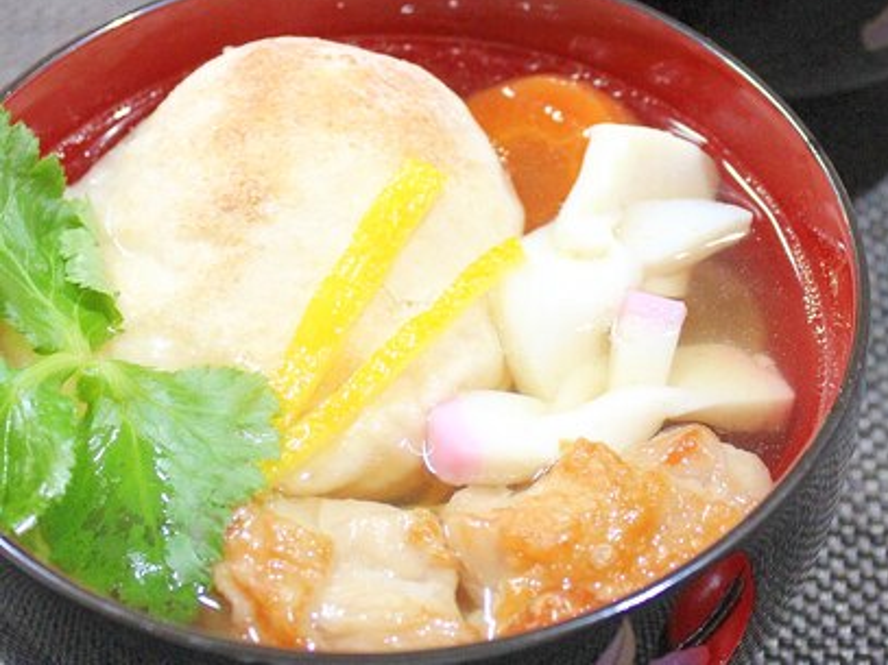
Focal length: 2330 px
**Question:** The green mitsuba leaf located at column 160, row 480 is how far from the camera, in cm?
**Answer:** Somewhere near 29.7 centimetres.

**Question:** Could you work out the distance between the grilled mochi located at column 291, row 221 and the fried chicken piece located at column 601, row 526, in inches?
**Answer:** About 2.6 inches apart.

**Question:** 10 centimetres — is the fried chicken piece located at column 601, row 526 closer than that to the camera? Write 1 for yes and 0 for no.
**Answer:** 0

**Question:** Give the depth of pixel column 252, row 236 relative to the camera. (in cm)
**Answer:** Estimated at 32.2 centimetres.

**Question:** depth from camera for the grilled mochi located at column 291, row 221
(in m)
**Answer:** 0.324 metres.

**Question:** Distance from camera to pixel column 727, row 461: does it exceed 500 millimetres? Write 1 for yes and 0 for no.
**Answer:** 0

